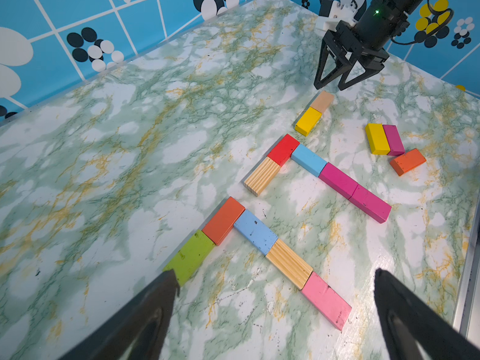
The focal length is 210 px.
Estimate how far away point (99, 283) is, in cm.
25.6
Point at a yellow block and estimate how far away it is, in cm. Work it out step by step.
Pixel: (374, 129)
Opposite edges: (373, 123), (382, 154)
Size in pixels = sqrt((382 - 373)^2 + (154 - 123)^2) = 32 px
Physical size: about 6.2 cm
Distance = focal length * physical size / size in pixels = 210 * 6.2 / 32 = 40.7 cm
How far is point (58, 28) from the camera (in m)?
0.36
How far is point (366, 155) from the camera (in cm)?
39.2
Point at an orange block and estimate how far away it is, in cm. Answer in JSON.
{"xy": [219, 225], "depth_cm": 29.0}
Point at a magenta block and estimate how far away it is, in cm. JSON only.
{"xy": [333, 177], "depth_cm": 34.5}
